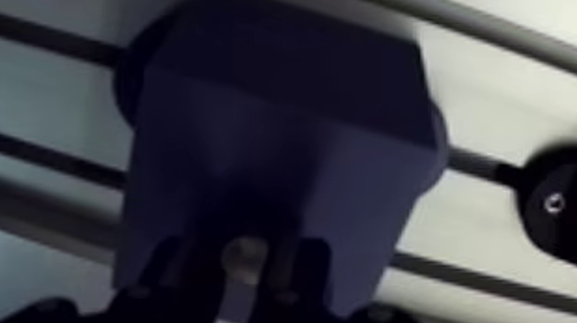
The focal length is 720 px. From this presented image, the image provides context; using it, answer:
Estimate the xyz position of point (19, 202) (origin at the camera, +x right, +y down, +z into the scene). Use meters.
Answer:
(-0.113, 0.017, 0.286)

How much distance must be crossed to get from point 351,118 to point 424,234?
0.111m

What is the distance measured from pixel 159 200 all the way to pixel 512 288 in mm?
167

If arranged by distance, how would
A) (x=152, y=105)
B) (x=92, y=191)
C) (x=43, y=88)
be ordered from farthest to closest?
(x=92, y=191)
(x=43, y=88)
(x=152, y=105)

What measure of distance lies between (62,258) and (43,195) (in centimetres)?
2.7

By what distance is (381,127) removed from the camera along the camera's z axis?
17.4cm

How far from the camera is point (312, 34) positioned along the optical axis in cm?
21.5

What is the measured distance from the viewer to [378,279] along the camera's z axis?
7.59 inches

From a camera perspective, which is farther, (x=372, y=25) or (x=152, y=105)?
(x=372, y=25)

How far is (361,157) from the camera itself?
175 millimetres

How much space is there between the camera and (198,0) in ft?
0.707

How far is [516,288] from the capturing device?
0.940 feet

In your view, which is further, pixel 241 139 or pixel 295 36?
pixel 295 36

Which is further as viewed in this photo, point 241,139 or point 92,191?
point 92,191

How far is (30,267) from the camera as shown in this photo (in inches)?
11.30

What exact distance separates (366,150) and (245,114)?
3.1 cm

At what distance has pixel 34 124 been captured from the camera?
10.45 inches

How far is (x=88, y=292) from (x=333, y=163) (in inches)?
6.24

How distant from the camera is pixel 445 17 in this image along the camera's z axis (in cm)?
23.4

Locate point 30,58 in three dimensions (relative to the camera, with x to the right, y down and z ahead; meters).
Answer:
(-0.096, -0.038, 0.252)

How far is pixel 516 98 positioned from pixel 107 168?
0.158 m

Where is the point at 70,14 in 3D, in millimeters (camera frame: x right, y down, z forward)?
(-78, -52, 242)

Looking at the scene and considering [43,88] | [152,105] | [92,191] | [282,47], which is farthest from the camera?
[92,191]
